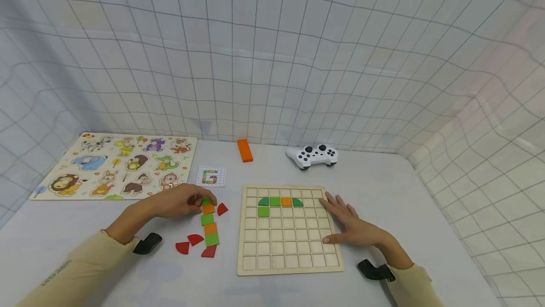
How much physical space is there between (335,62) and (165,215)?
49.6cm

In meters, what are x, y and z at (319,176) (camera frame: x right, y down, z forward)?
(0.112, 0.074, 0.596)

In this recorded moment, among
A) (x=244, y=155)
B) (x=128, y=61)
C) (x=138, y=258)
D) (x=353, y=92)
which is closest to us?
(x=138, y=258)

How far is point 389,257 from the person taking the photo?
0.40 m

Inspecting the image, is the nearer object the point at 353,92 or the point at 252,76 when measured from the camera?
the point at 252,76

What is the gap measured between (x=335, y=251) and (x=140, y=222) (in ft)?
1.28

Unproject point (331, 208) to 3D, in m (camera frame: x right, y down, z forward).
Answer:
(0.126, 0.153, 0.515)

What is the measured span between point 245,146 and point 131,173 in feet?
0.96

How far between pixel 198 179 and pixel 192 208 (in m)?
0.11

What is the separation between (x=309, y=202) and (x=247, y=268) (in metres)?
0.22

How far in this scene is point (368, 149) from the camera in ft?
2.33

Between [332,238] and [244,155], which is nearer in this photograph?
[332,238]

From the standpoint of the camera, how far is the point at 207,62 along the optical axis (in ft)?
1.45

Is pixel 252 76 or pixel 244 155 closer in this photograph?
pixel 252 76

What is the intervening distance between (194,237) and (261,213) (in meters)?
0.15

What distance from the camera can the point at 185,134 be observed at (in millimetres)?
605

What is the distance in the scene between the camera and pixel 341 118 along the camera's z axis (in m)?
0.60

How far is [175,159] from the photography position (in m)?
0.55

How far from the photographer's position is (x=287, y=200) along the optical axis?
0.52 m

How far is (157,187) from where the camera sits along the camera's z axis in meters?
0.48

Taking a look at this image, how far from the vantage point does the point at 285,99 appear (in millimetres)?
534

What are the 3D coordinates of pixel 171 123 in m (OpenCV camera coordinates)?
(-0.308, -0.093, 0.571)

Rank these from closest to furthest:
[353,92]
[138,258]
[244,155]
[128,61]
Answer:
[138,258] → [128,61] → [353,92] → [244,155]
